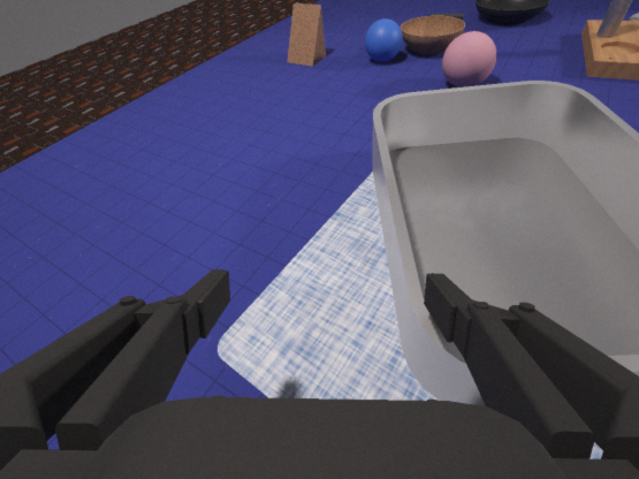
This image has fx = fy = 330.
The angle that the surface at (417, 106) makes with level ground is 90 deg.
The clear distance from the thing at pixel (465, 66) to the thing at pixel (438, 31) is 2.1 in.
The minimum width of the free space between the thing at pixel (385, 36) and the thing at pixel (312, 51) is 2.7 in.
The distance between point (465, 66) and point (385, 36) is 5.3 in.
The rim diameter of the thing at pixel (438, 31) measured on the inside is 3.5 in.
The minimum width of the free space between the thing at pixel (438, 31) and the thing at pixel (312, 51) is 4.5 in.
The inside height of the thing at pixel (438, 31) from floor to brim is 1.2 in.
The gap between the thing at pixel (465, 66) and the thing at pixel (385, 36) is 3.2 in.
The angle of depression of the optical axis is 49 deg.
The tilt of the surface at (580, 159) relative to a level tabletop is 90 deg.
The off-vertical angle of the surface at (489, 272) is 90 deg.
